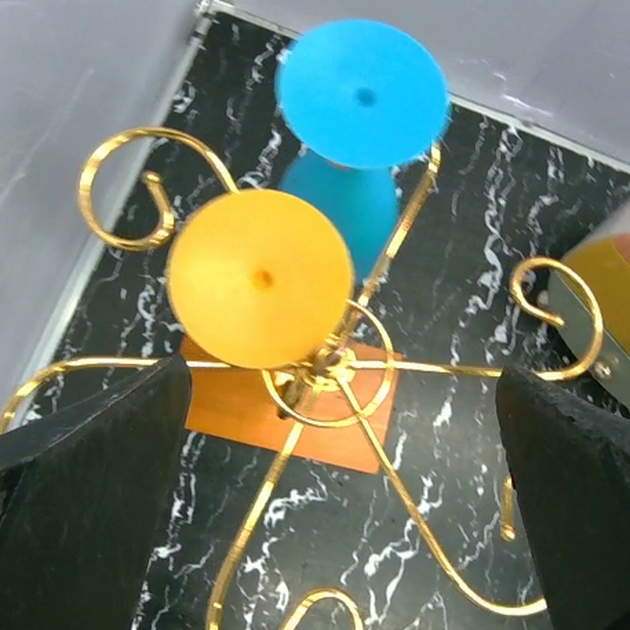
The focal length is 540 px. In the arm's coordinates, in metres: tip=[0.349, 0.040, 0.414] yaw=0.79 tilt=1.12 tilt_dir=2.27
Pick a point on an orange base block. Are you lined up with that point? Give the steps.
Orange base block: pixel (233, 408)
Going straight down, the gripper lands at: (307, 392)
Offset right in the image ~ -0.037 m
Offset up in the image ~ 0.006 m (as if seen from straight overhead; perspective puts the point's pixel below the landing spot)
Image right, in the arm's axes = (cos(yaw), sin(yaw)) = (cos(0.79), sin(0.79)) = (0.704, 0.710)
Image up, in the arm's axes = (-sin(yaw), cos(yaw)) = (-0.710, 0.704)
Move = offset right * image right + offset up * image up = -0.037 * (0.704, 0.710) + 0.006 * (-0.710, 0.704) = (-0.030, -0.022) m
New position = tip + move = (0.349, 0.040) + (-0.030, -0.022) = (0.319, 0.018) m
Length of the move = sqrt((-0.030)**2 + (-0.022)**2) = 0.037 m
Lined up (within 0.02 m)? 0.037 >= 0.02, so no
